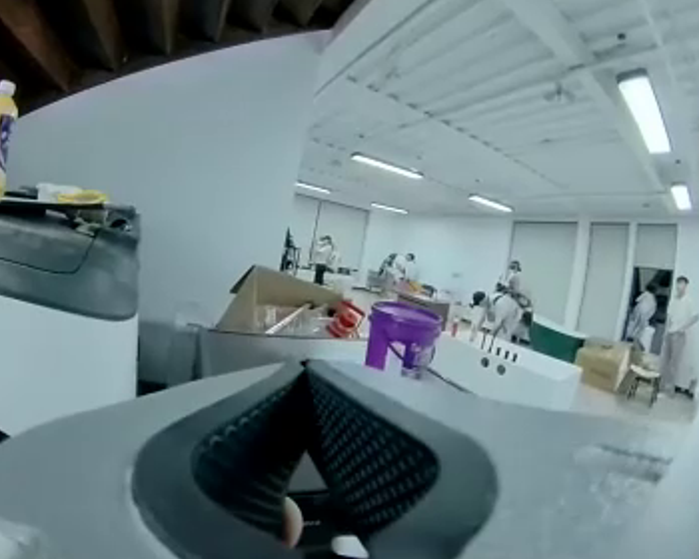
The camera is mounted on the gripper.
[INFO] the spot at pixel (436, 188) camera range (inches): 193.5
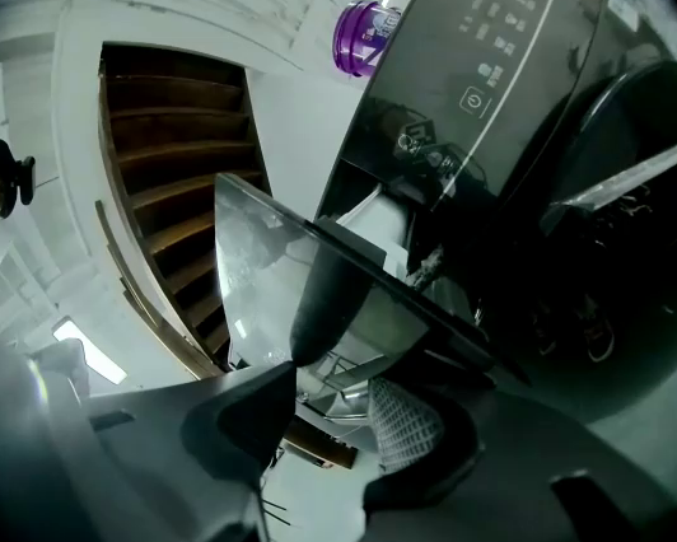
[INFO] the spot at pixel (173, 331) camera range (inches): 47.9
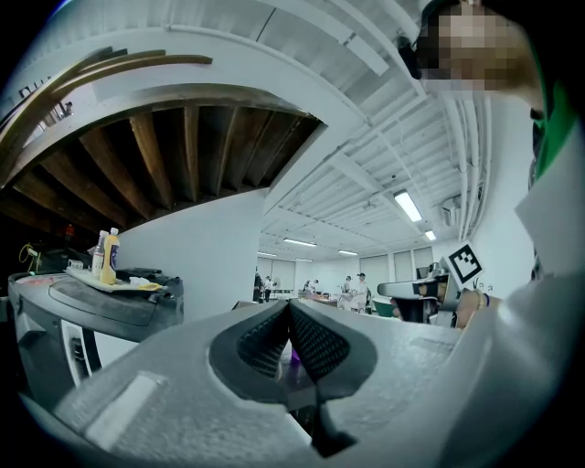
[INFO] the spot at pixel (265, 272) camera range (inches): 194.3
